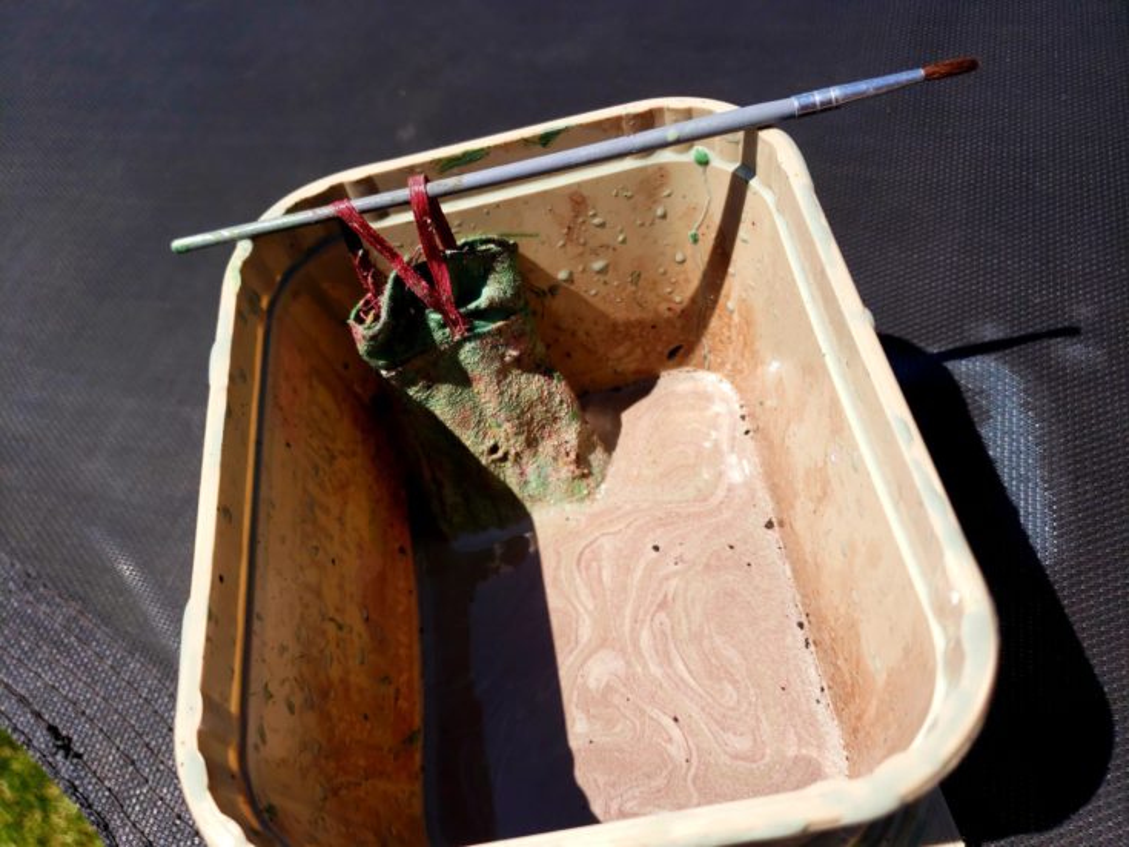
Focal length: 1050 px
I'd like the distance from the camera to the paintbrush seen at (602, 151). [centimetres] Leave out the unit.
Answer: 25
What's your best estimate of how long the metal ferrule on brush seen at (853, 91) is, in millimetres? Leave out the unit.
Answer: 30
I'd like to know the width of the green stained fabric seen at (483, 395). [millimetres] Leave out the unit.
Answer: 45
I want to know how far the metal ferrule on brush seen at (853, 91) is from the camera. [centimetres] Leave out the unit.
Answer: 24
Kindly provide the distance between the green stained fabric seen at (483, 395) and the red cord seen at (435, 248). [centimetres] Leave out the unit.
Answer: 5
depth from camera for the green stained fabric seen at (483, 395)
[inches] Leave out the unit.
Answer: 11
